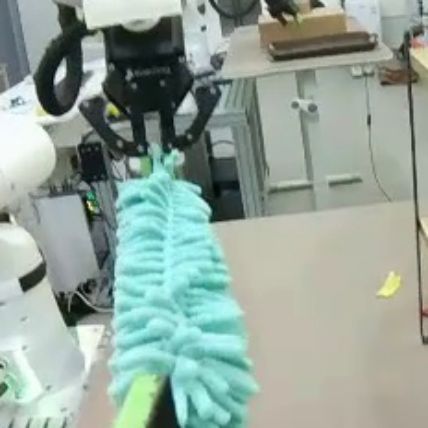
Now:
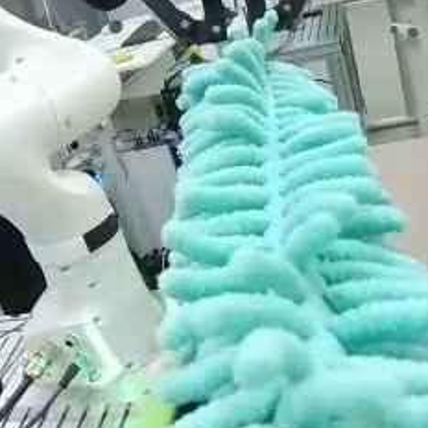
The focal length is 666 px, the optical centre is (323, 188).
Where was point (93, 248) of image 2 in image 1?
[25, 289]
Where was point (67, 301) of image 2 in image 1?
[1, 331]
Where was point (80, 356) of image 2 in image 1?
[8, 377]
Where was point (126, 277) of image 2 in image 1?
[50, 314]
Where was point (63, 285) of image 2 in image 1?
out of view
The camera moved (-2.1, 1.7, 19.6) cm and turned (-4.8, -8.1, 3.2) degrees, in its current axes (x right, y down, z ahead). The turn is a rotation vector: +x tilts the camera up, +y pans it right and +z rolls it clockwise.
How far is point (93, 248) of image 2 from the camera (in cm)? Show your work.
In image 1: (25, 289)
Lens distortion: too large to triangulate
Depth by eye ≈ 74.1 cm
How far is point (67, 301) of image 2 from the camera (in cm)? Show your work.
In image 1: (1, 331)
Lens distortion: too large to triangulate
Depth by eye ≈ 75.9 cm
